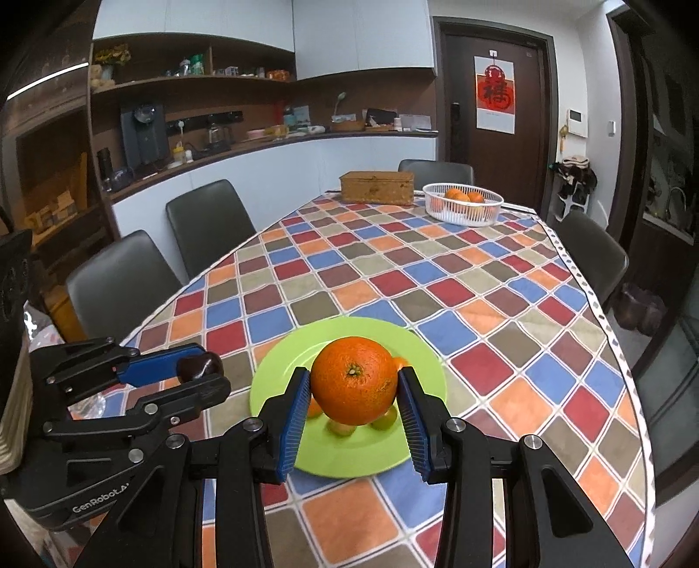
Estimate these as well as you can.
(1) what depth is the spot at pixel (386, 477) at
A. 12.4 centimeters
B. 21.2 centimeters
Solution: B. 21.2 centimeters
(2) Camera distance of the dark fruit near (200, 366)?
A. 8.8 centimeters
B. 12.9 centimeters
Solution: B. 12.9 centimeters
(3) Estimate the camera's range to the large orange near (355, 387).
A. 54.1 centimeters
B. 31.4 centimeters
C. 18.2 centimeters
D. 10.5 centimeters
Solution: D. 10.5 centimeters
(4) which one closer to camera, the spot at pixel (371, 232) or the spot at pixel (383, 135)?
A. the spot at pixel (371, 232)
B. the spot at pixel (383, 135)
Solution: A. the spot at pixel (371, 232)
